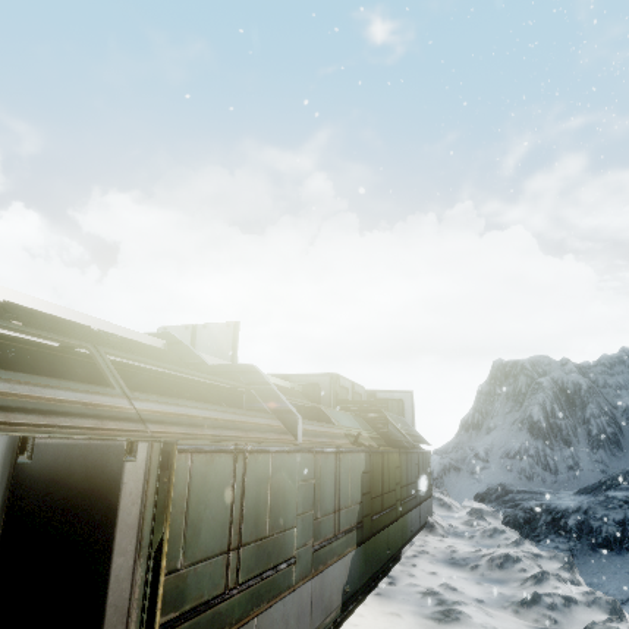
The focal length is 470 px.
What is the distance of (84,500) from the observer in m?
3.32

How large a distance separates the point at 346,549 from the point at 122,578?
577 centimetres

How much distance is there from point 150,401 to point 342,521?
5086 mm

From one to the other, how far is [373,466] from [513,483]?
24.3 m

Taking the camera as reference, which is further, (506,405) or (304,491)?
(506,405)

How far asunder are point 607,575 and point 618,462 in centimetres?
1914

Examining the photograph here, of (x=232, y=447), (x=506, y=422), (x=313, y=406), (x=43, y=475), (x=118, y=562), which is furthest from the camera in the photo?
(x=506, y=422)

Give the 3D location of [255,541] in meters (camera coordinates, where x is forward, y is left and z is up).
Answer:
(5.38, 0.69, -2.61)

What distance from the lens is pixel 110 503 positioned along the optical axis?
3.55 meters

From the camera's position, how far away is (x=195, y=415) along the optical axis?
5.33 m

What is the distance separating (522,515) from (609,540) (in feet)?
11.3

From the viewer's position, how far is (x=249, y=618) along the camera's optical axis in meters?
5.15

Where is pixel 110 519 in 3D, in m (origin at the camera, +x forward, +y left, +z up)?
(3.54, 1.58, -1.58)

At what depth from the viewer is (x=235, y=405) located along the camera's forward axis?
15.6 meters

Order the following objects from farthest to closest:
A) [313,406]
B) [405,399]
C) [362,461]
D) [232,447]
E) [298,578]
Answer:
1. [405,399]
2. [313,406]
3. [362,461]
4. [298,578]
5. [232,447]

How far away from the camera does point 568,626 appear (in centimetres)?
977

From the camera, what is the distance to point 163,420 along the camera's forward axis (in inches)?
183

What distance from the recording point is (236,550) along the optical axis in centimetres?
498

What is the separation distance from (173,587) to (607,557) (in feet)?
56.5

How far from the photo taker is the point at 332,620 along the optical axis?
7587 mm

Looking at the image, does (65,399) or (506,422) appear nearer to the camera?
(65,399)

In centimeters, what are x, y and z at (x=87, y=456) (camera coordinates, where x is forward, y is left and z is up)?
(337, 168, -105)

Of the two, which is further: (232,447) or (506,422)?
(506,422)
